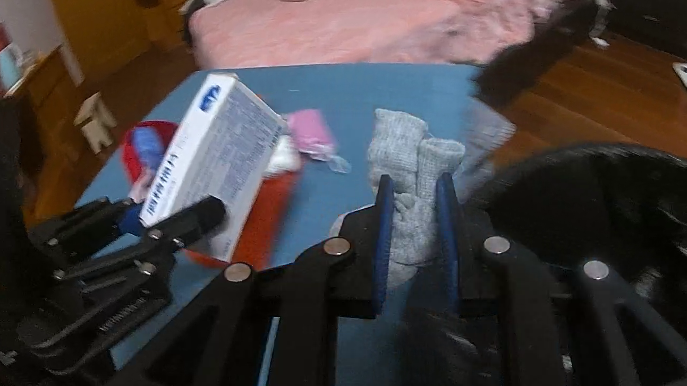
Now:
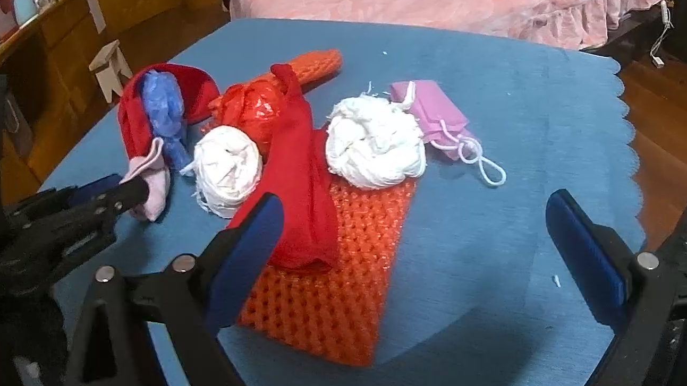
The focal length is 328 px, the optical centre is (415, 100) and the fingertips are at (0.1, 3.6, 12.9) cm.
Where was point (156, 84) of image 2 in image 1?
[141, 136]
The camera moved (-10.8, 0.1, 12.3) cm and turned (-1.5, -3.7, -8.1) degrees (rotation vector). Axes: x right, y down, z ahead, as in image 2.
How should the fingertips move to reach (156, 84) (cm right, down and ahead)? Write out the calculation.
Match in image 1: (141, 136)
Lens distortion: too large to triangulate
Estimated depth ≈ 19.5 cm
Right of the camera ≈ -20.1 cm
Down from the camera ≈ -1.3 cm
From the fingertips = (right, down, depth) - fingertips = (-20.1, -1.3, 19.5) - (0.1, 3.6, 12.9) = (-20.2, -4.9, 6.6) cm
If I closed now, would that point be between the fingertips? no
